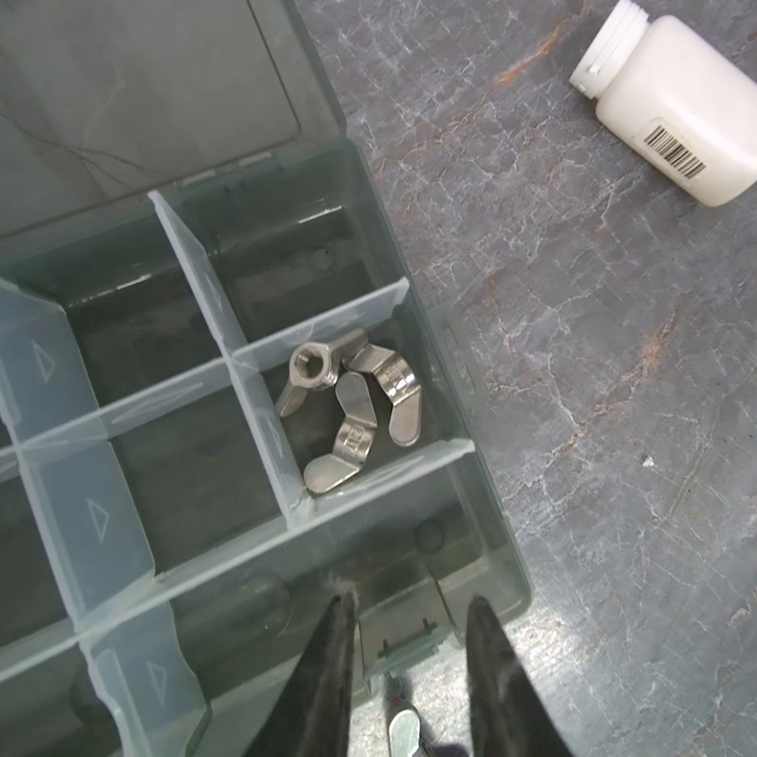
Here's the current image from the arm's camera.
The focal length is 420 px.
<question>Which half of a non-mirrored copy of this photo contains the part of the dark grey organizer box located at x=70, y=558, right or left?</question>
<answer>left</answer>
<question>Would shifting the gripper slightly leftward, as seen by the camera, bring it nearer to the white bottle located at x=692, y=114?</question>
<answer>no</answer>
